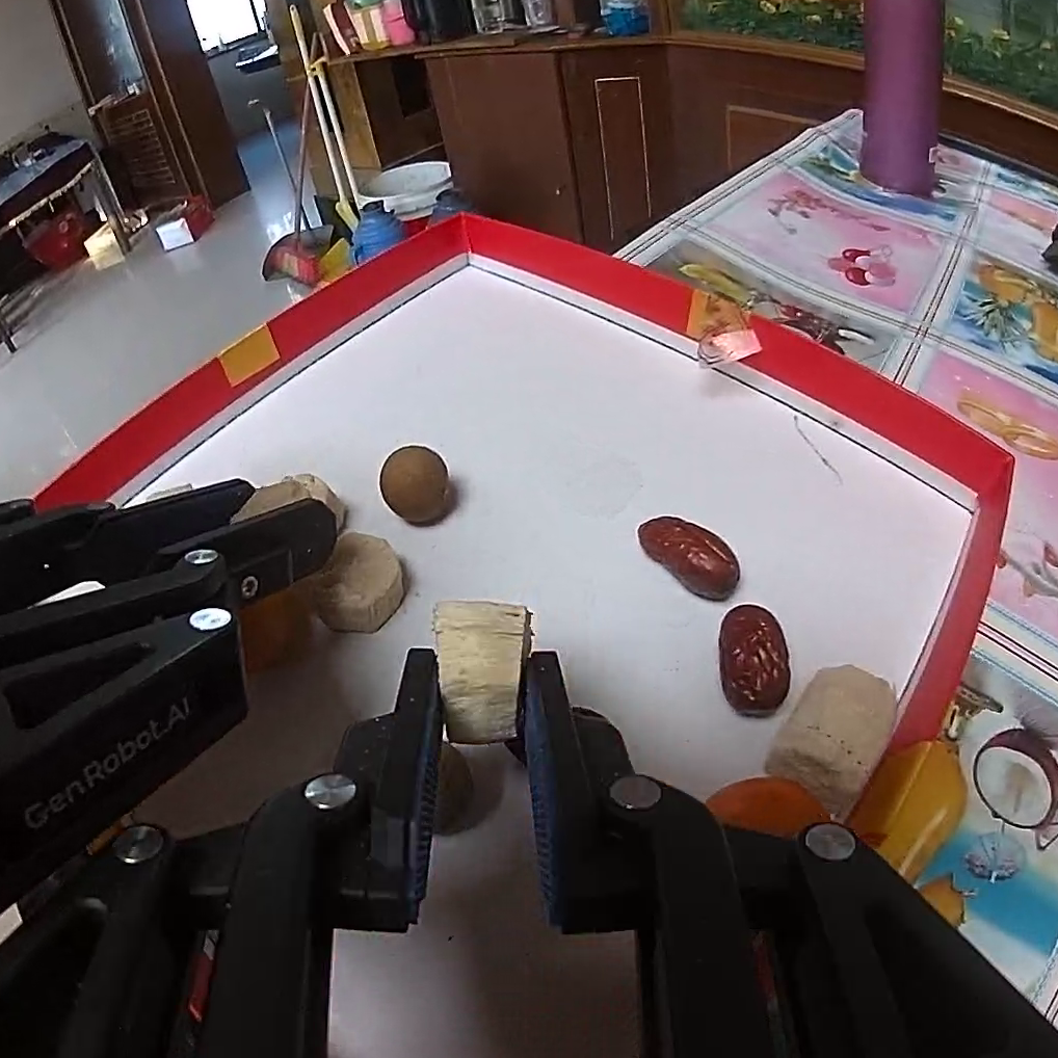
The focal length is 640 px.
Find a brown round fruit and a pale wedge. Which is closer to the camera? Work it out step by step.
Brown round fruit: at (416, 483), depth ≈ 18.6 cm
Pale wedge: at (480, 660), depth ≈ 11.7 cm
Depths: 11.7 < 18.6
Closer to the camera: pale wedge
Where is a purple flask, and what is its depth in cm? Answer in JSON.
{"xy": [899, 43], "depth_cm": 28.2}
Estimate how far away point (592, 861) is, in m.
0.069
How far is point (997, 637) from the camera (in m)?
0.147
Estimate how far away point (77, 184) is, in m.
2.968
